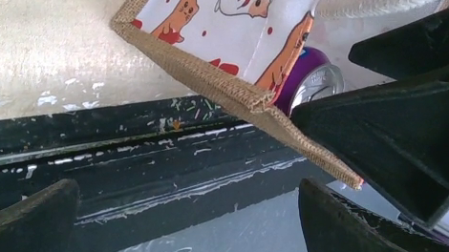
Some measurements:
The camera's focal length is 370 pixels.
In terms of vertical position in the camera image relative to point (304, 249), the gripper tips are further up.
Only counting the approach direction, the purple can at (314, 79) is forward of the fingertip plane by 4 in.
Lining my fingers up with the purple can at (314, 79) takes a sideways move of 3 in right.
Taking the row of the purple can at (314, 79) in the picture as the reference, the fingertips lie below it.
